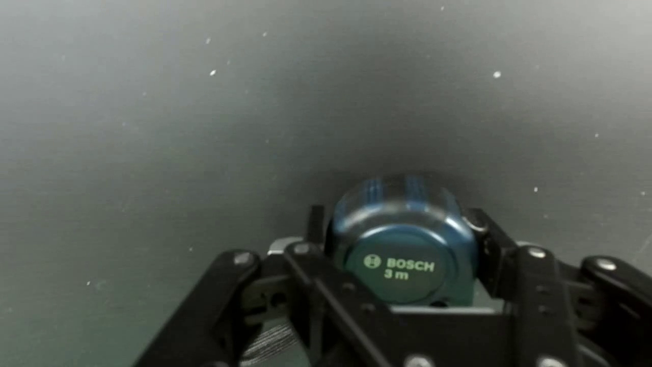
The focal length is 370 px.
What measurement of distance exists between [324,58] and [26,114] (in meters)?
0.140

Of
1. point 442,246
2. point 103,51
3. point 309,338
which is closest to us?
point 309,338

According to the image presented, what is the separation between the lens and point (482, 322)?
0.092m

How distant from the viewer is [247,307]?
112mm

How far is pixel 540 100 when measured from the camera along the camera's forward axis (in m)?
0.161

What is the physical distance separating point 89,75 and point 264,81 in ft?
0.253

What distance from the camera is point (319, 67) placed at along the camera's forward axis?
6.26 inches

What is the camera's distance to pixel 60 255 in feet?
0.677

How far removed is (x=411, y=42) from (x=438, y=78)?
0.063ft

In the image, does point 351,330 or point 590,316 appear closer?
point 351,330

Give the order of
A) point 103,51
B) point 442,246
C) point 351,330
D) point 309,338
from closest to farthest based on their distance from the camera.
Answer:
point 351,330 < point 309,338 < point 442,246 < point 103,51

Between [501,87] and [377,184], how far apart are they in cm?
7.1

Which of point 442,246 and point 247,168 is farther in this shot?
point 247,168

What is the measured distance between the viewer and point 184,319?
8.8 cm

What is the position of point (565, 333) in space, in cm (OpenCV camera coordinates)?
(5.0, 3.1, 7.9)

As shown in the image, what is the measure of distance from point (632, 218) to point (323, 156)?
0.505 feet

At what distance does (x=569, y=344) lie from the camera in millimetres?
75

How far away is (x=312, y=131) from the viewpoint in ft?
0.562

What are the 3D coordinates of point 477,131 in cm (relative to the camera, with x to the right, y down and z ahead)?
(6.7, -2.4, 16.8)

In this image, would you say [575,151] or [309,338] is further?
[575,151]

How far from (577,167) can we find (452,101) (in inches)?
2.68

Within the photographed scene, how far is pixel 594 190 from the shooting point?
17.7cm

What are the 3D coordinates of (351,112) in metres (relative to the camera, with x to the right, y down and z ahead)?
(0.010, -0.032, 0.167)
